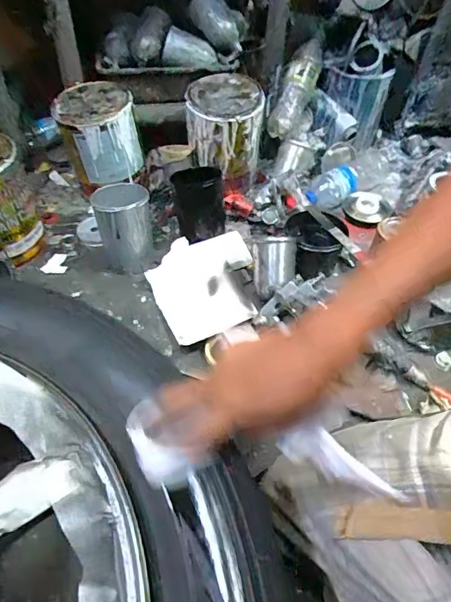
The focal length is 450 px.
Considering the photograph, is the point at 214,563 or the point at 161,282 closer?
the point at 214,563

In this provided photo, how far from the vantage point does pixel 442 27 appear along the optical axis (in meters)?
1.038

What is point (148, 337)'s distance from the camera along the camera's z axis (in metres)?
0.792

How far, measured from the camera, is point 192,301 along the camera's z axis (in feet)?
2.841

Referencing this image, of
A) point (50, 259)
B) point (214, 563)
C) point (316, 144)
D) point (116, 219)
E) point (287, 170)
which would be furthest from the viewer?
point (316, 144)

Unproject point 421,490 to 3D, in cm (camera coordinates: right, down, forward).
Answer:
(19.0, 18.2, 43.7)

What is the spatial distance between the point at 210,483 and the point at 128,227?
1.860ft

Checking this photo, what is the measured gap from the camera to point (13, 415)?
1.355 feet

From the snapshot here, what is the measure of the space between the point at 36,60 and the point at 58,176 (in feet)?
0.853

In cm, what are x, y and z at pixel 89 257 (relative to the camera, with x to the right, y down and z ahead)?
(-28.0, -9.0, 93.0)

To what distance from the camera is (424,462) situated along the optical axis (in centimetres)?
44.3

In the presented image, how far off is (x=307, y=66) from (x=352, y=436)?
0.876m

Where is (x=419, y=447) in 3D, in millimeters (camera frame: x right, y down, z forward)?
(198, 149, 463)

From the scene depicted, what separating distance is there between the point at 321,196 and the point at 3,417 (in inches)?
31.78

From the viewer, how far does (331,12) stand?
3.562 ft

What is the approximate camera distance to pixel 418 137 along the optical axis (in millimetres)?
1191

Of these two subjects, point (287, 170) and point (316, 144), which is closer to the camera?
point (287, 170)

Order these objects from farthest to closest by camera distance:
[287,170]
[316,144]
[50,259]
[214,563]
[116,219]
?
1. [316,144]
2. [287,170]
3. [50,259]
4. [116,219]
5. [214,563]

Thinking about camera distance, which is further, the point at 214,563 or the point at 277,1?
the point at 277,1

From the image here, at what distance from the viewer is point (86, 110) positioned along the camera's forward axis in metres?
0.903

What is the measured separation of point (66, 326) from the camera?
47.3 cm

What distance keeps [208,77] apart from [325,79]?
29.7 cm

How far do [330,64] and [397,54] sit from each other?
151 mm
